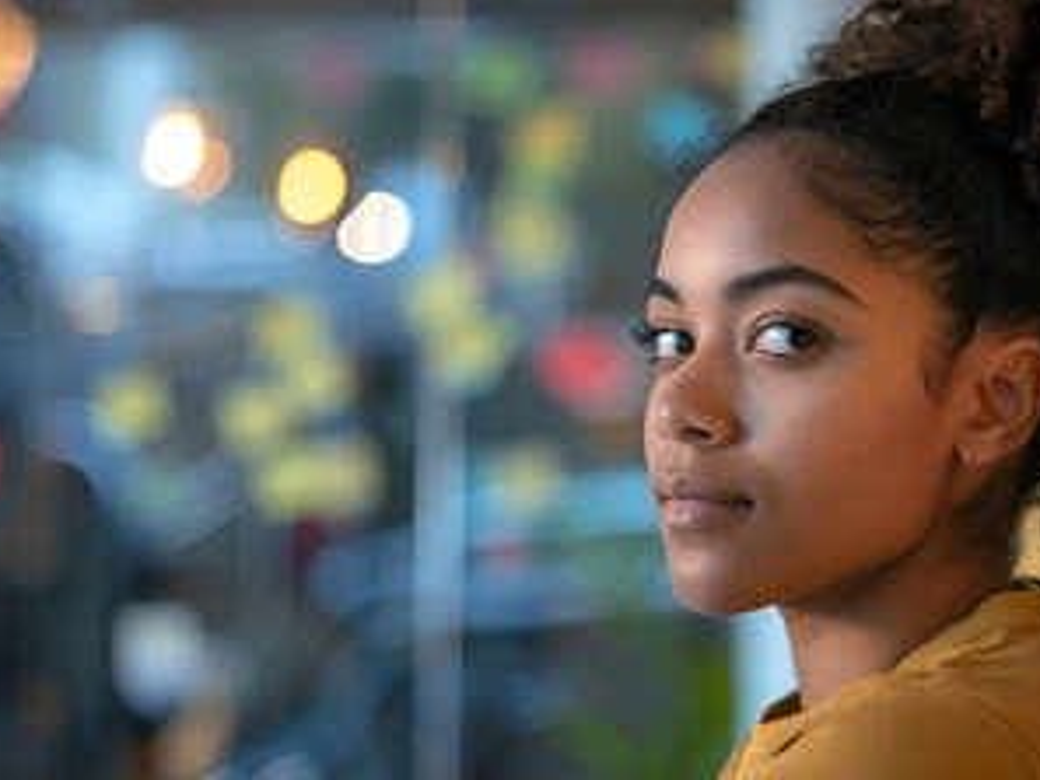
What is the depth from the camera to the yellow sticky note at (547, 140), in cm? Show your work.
Edge pixels: (507, 140), (587, 140)
Actual size across the line of sight ≈ 16.9 cm
Apparent size = 587 − 507 = 80 px
Focal length ≈ 1810 px
Distance from the camera = focal length × actual size ÷ apparent size = 1810 × 16.9 ÷ 80 = 382.4 cm
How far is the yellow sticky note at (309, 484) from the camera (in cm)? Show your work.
Edge pixels: (250, 488), (385, 472)
Actual size across the line of sight ≈ 28.8 cm
Apparent size = √((385 − 250)² + (488 − 472)²) = 136 px
Distance from the camera = focal length × actual size ÷ apparent size = 1810 × 28.8 ÷ 136 = 383.3 cm
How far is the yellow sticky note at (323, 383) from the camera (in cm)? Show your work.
Edge pixels: (281, 381), (356, 381)
Actual size across the line of sight ≈ 15.6 cm
Apparent size = 356 − 281 = 75 px
Distance from the camera = focal length × actual size ÷ apparent size = 1810 × 15.6 ÷ 75 = 376.5 cm
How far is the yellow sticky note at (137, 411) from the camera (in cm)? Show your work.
Edge pixels: (133, 364), (133, 448)
Actual size across the line of sight ≈ 17.7 cm
Apparent size = 448 − 364 = 84 px
Distance from the camera = focal length × actual size ÷ apparent size = 1810 × 17.7 ÷ 84 = 381.4 cm
